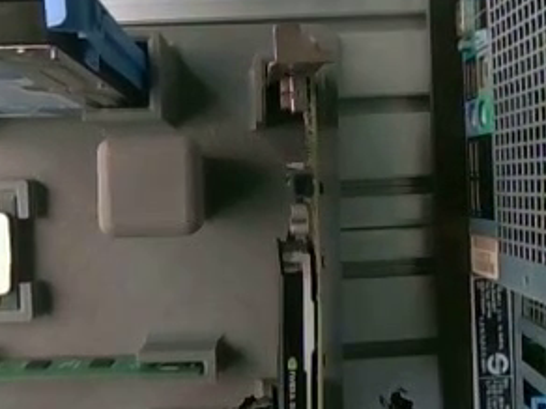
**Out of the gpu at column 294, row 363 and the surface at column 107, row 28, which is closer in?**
The surface at column 107, row 28

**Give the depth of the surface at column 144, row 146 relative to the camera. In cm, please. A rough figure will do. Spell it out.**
Twenty-one centimetres

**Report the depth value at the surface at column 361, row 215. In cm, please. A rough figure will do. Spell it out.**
Thirty-six centimetres

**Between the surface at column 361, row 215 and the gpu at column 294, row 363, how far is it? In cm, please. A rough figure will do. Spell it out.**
Ten centimetres

